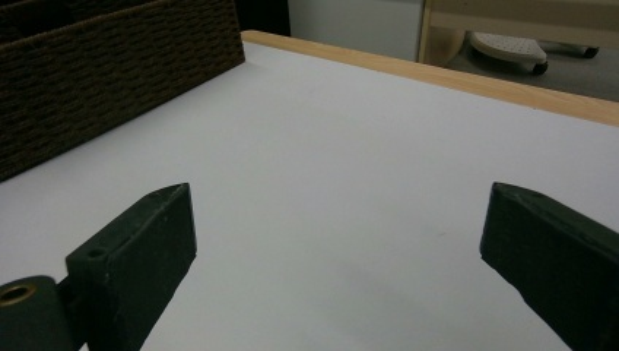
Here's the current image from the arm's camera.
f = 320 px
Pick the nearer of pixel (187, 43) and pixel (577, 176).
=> pixel (577, 176)
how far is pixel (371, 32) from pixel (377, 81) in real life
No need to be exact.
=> 120 cm
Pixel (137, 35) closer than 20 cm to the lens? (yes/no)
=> no
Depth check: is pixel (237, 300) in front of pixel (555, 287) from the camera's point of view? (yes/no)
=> no
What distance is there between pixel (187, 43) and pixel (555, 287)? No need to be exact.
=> 48 cm
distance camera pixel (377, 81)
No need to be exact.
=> 43 cm
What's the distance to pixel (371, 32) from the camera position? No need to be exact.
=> 149 cm
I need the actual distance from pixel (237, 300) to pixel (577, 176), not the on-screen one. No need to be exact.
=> 30 cm
